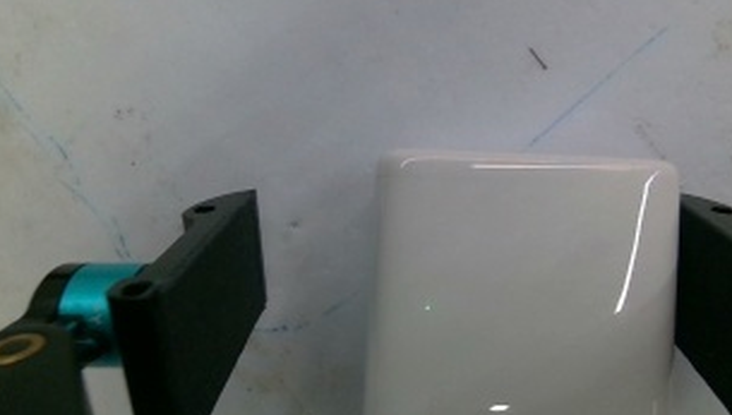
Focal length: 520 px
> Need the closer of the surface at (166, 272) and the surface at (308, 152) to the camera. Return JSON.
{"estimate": "surface at (166, 272)"}
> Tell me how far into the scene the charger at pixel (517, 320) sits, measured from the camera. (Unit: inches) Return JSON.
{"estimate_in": 3.0}
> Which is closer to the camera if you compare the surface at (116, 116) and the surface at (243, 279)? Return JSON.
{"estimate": "surface at (243, 279)"}
